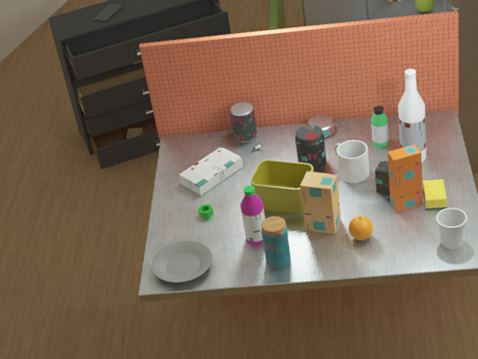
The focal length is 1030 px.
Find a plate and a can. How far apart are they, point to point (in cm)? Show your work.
Plate: at (181, 261), depth ≈ 287.5 cm
Can: at (243, 122), depth ≈ 324.2 cm
Gap in the image plane ≈ 44.2 cm
Depth gap = 324.2 - 287.5 = 36.7 cm
Total distance = sqrt(gap in the image plane^2 + depth gap^2) = sqrt(44.2^2 + 36.7^2) = 57.5 cm
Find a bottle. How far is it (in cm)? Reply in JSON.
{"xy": [379, 127], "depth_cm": 313.5}
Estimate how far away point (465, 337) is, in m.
3.504
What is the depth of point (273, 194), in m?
2.963
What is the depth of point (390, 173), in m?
2.878
